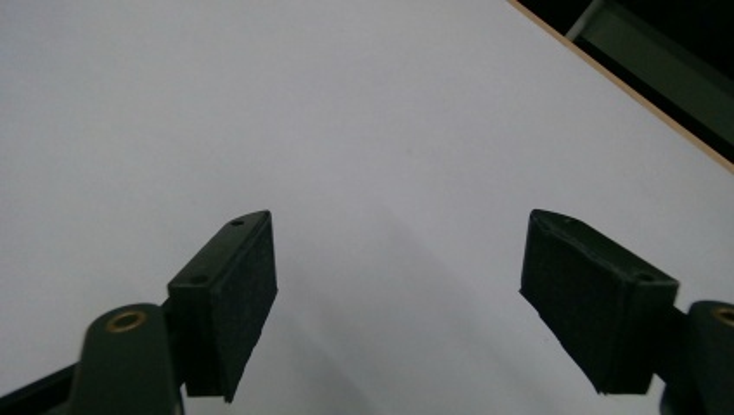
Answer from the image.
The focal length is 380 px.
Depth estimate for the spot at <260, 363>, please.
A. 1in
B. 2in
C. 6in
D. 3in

C

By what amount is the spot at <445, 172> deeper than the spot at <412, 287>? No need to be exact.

2in

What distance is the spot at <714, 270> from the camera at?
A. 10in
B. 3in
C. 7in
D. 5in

A

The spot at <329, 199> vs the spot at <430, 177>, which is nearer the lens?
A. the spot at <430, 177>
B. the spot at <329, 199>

B

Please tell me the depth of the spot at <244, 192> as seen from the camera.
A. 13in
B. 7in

B

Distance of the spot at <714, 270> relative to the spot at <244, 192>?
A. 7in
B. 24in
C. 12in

C

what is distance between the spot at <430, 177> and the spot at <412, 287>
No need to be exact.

3in

